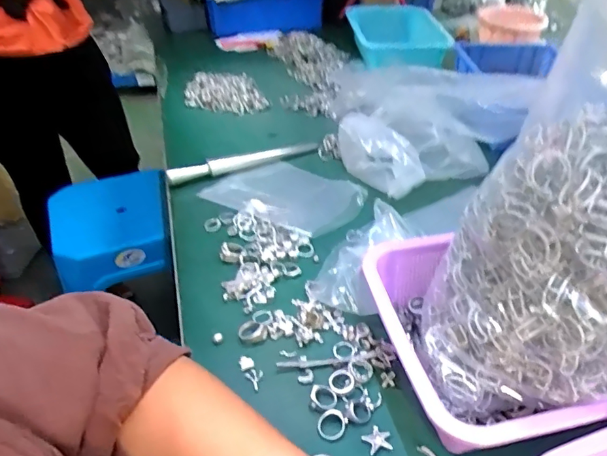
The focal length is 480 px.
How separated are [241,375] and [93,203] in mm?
737

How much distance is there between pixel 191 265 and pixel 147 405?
0.928 feet

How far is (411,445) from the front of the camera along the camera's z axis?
14.69 inches

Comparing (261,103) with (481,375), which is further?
(261,103)

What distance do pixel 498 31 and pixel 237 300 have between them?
85.7 cm

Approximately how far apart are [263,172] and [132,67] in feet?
6.53

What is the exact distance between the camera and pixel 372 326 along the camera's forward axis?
47.7cm

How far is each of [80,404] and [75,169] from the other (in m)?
1.89

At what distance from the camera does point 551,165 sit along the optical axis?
282 millimetres

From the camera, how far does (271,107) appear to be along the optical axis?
2.933 ft

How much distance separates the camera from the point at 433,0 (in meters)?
1.33

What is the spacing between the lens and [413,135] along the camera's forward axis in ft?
2.37

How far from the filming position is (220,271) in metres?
0.55

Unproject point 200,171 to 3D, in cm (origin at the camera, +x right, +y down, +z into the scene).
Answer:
(-13.9, -7.4, 69.6)

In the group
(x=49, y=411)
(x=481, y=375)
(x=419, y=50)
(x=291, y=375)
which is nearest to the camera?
(x=49, y=411)

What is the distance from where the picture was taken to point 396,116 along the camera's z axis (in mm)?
716

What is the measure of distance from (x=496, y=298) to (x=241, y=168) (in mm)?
474

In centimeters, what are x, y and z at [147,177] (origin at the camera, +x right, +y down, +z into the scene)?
(-33.9, -10.3, 111.3)

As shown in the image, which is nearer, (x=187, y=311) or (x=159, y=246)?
(x=187, y=311)

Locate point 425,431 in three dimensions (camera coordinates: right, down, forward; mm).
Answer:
(104, 173, 381)

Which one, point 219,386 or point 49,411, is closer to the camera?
point 49,411

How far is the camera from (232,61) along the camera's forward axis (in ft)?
3.58

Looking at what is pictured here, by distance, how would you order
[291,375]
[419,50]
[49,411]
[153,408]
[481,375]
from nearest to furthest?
1. [49,411]
2. [153,408]
3. [481,375]
4. [291,375]
5. [419,50]
